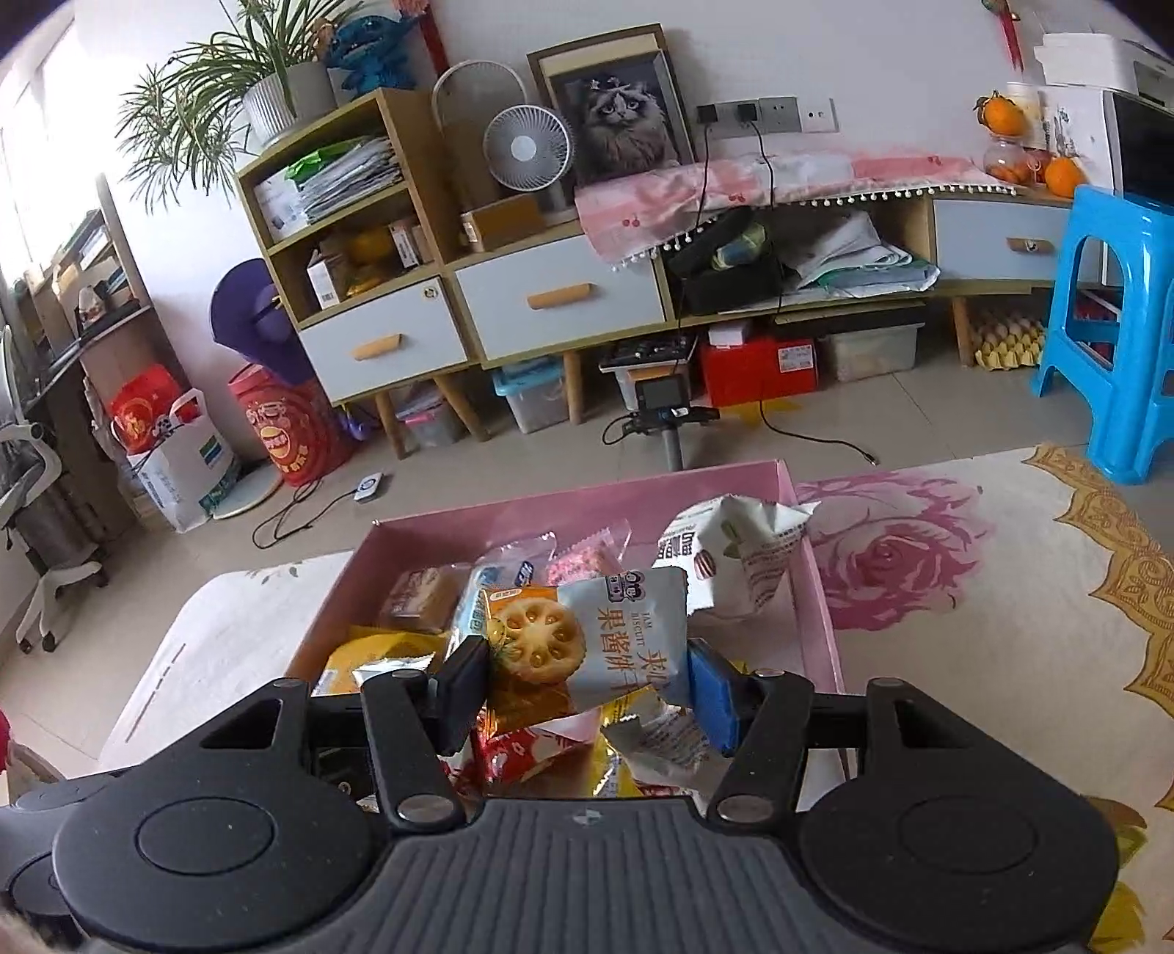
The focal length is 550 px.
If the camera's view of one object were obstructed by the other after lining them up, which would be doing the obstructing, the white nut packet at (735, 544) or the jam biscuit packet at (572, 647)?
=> the jam biscuit packet
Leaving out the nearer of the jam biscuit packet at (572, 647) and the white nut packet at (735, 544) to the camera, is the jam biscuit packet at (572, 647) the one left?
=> no
